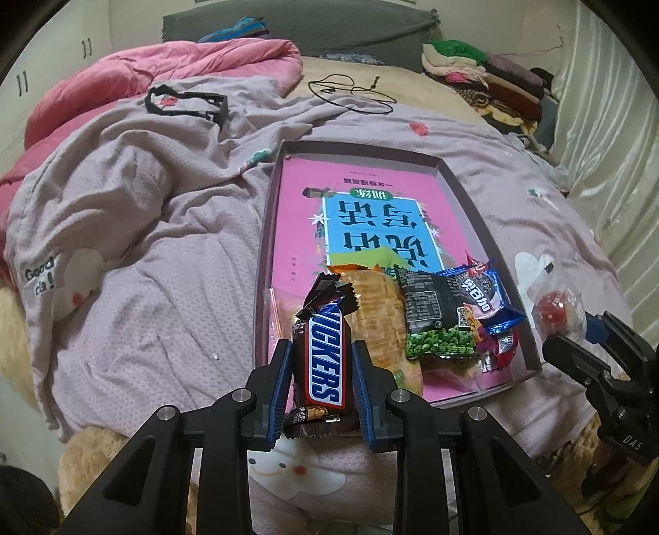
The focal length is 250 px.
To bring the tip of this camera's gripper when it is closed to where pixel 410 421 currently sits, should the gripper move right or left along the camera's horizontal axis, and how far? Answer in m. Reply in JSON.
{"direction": "right", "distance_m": 0.026}

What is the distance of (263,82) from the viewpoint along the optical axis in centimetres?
44.3

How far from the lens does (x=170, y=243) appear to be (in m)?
0.23

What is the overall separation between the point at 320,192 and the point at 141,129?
0.793ft

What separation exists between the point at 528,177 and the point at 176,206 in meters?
0.66

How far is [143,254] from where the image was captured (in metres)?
0.22

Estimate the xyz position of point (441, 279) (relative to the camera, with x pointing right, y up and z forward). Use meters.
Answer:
(0.078, 0.002, 0.156)

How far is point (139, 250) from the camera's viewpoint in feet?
0.73

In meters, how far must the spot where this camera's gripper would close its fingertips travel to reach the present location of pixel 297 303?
0.05

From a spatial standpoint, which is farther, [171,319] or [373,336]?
[171,319]

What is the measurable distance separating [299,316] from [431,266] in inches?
6.42

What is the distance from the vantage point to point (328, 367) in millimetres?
108

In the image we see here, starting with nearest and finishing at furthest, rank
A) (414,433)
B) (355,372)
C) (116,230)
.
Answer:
1. (414,433)
2. (355,372)
3. (116,230)

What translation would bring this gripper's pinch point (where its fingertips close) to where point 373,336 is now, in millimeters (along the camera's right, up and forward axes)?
(27, 5, 3)

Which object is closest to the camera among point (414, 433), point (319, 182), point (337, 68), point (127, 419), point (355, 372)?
point (414, 433)

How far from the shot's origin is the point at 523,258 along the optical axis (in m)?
0.25

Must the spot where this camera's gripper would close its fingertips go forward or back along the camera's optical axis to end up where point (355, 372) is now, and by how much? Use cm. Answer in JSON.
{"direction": "back", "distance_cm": 3.0}

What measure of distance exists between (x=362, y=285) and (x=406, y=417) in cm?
8.6

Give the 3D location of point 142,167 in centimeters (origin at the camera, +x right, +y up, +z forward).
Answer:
(-19.9, 12.5, 20.5)

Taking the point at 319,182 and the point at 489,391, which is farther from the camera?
the point at 319,182

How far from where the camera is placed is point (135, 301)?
0.18 m

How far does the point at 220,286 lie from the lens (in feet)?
0.66

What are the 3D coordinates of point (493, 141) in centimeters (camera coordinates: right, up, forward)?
(45.0, 37.3, 48.9)

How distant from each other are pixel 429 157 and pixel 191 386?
1.251ft

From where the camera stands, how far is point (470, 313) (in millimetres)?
158

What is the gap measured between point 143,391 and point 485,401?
0.27 m

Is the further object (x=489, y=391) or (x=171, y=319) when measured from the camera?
(x=171, y=319)
